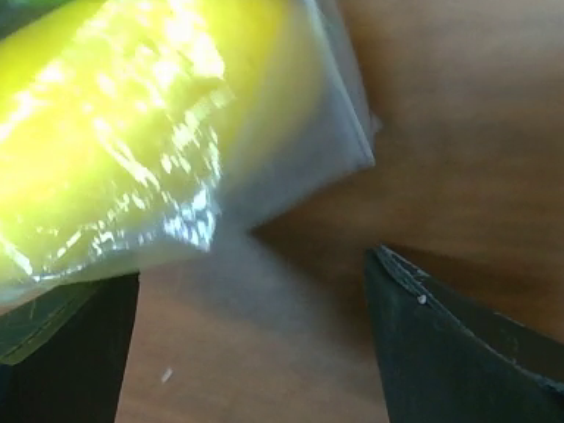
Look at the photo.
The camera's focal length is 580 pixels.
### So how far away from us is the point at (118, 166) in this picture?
5 in

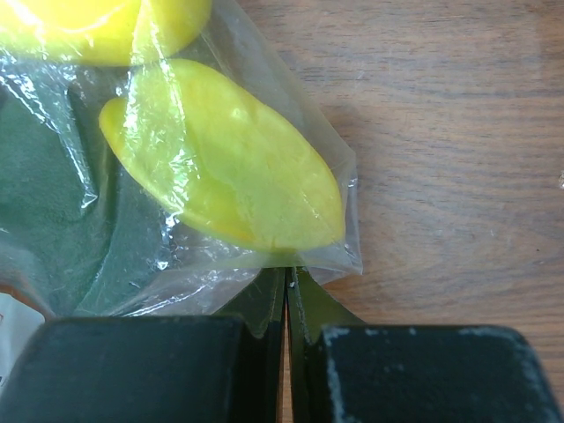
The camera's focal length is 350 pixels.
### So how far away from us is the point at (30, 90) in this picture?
6 in

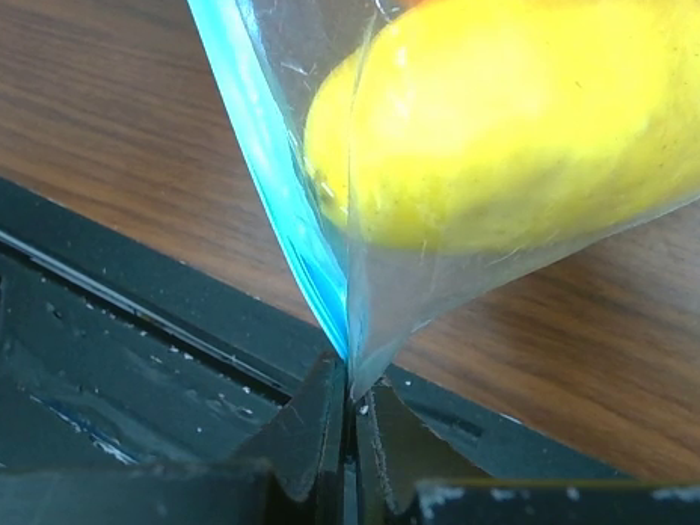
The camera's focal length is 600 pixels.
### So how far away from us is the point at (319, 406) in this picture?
4 in

